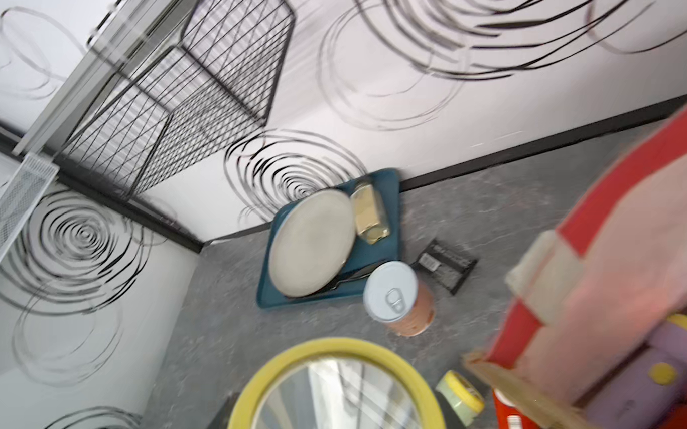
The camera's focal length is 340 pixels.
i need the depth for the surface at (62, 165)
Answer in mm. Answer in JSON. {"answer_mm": 719}
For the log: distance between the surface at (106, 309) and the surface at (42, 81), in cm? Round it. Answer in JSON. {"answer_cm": 46}
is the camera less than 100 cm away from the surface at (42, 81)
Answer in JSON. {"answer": true}
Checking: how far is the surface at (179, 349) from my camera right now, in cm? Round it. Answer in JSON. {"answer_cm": 75}
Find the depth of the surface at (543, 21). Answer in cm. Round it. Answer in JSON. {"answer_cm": 38}
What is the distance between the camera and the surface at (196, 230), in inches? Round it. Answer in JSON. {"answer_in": 37}
